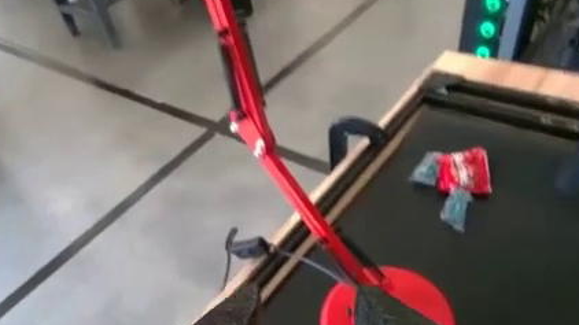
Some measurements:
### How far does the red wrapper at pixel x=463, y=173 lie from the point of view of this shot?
I'd estimate 63.3cm.

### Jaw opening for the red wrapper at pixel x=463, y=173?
Maybe 6.9cm.

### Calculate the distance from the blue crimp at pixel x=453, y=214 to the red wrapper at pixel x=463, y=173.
~7.4cm

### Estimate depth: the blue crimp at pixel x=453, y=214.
60.1cm from the camera.

